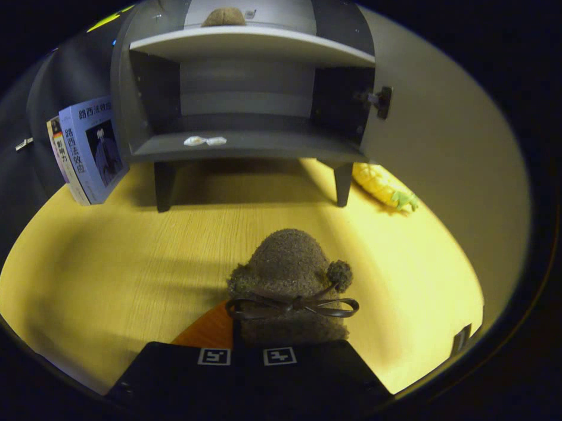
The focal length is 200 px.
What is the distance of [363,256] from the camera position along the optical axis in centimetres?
26.4

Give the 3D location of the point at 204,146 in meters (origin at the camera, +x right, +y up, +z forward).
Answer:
(-0.099, 0.100, 0.232)

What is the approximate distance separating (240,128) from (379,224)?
31.1 cm

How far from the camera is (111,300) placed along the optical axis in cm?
15.0

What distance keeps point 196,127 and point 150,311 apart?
1.128 ft

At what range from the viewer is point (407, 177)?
0.610 ft

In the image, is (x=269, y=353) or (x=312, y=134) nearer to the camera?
(x=269, y=353)

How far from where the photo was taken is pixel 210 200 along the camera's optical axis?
0.320 meters

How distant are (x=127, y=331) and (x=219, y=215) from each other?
23.7 cm

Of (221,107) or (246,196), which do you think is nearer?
(246,196)

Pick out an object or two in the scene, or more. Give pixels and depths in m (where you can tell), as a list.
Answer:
- small white scrap (201,140): 0.247 m
- dark shoe cabinet (245,96): 0.408 m
- white shelf (251,43)
- wooden table (102,275): 0.172 m
- brown fuzzy shoe (289,269): 0.134 m

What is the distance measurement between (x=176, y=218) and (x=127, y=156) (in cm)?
13.7

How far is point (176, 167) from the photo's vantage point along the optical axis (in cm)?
27.5

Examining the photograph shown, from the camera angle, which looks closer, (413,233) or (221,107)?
(413,233)

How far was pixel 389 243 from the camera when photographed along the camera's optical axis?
288 mm

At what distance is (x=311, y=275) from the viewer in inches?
5.24

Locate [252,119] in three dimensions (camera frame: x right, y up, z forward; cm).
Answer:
(-5.4, 22.6, 37.5)

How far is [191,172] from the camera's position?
38.5 centimetres
